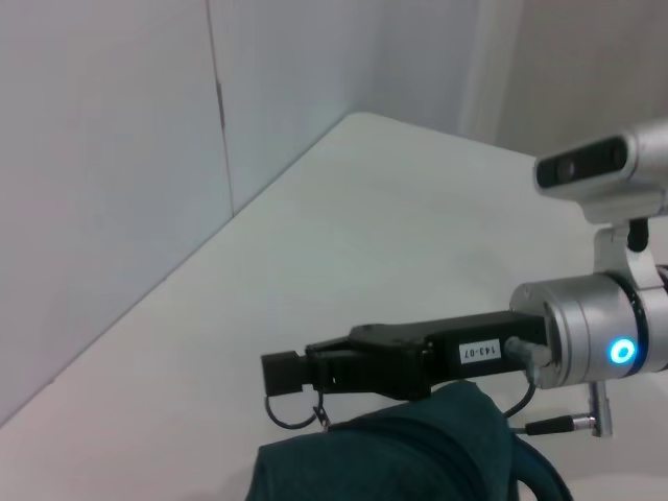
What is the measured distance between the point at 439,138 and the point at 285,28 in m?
0.258

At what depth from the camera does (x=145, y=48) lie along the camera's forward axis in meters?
0.444

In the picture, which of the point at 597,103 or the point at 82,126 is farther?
the point at 597,103

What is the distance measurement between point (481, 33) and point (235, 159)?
0.696 m

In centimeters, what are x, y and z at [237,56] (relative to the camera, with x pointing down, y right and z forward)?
(-16.7, -7.6, 54.3)

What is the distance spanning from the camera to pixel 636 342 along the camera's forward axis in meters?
0.345

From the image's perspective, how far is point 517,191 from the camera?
2.287 ft

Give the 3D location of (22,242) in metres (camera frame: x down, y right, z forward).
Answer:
(-0.007, -0.198, 0.416)

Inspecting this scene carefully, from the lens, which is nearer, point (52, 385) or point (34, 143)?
point (34, 143)

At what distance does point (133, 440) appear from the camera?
0.461m

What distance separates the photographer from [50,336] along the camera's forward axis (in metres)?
0.474

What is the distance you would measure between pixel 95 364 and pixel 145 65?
23.5 cm

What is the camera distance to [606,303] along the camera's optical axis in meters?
0.350

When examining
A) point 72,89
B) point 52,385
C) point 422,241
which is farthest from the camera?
point 422,241

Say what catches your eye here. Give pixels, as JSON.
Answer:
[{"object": "zip ring", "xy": [323, 418]}]

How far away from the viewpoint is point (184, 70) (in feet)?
1.603

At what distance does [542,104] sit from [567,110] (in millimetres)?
49

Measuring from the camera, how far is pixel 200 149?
0.548 metres
